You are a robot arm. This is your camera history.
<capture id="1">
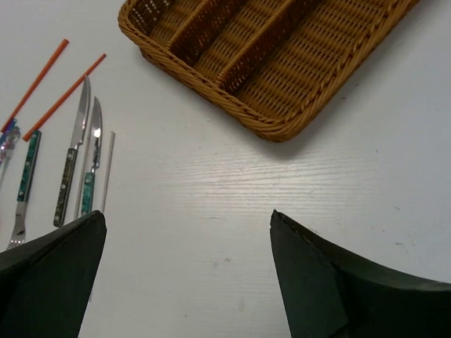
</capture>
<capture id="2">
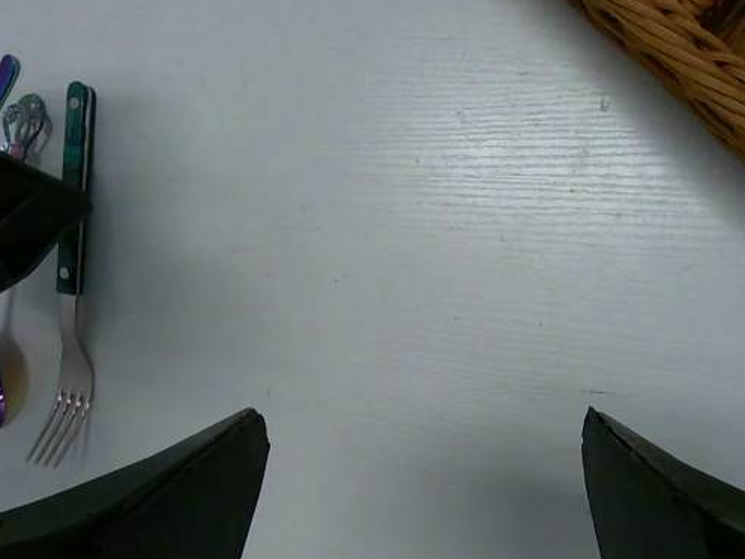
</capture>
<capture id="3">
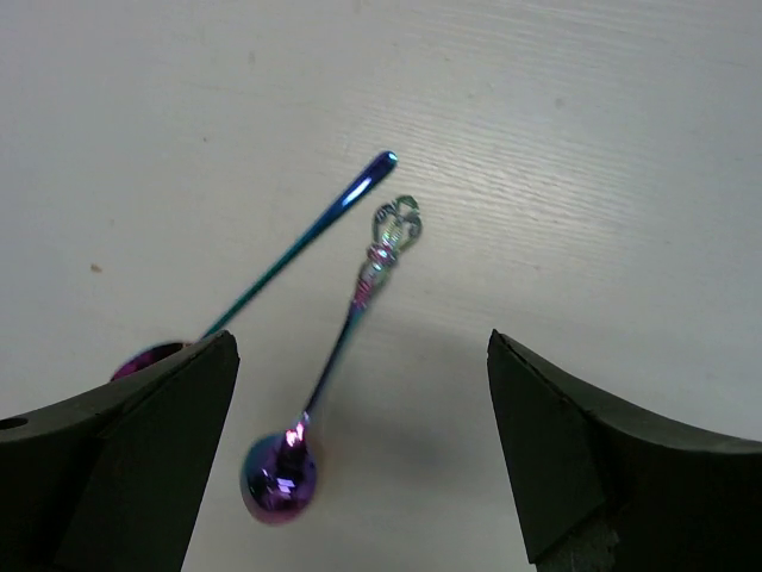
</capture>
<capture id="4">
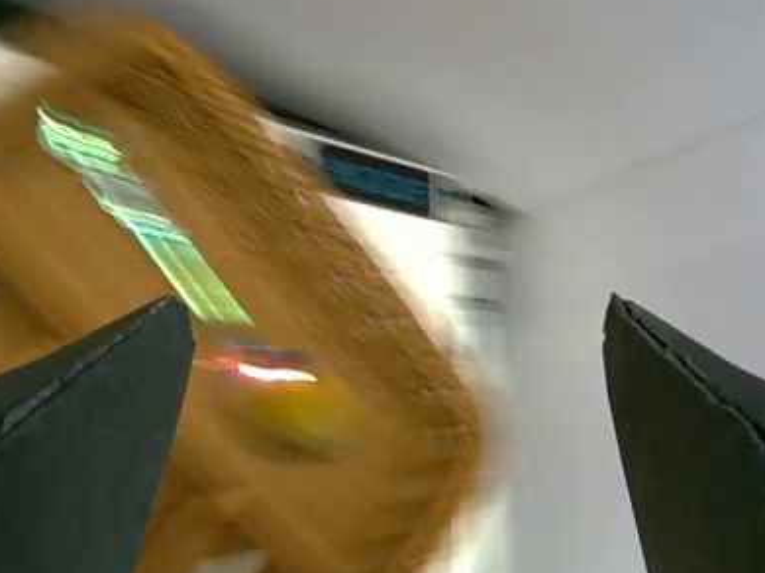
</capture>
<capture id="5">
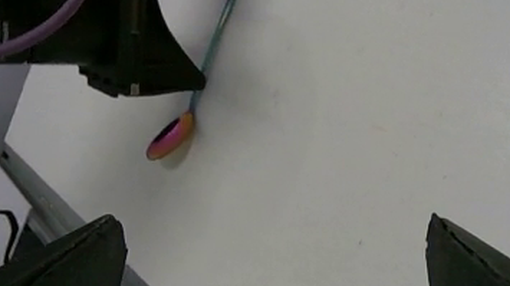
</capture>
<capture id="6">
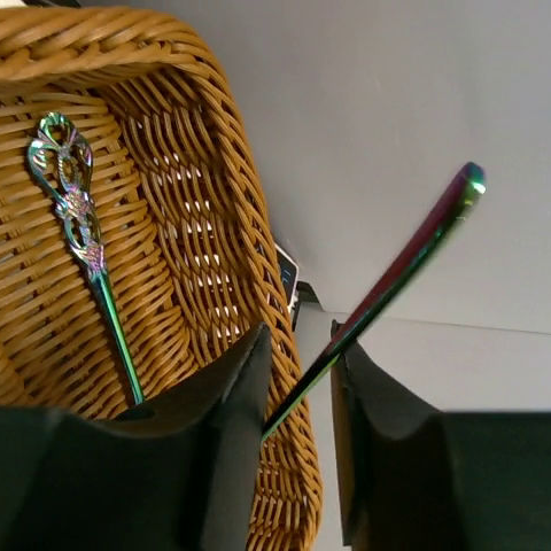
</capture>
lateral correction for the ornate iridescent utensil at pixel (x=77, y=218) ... left
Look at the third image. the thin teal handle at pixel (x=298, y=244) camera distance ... 26 cm
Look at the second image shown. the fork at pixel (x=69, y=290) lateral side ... left
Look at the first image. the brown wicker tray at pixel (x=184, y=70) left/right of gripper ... left
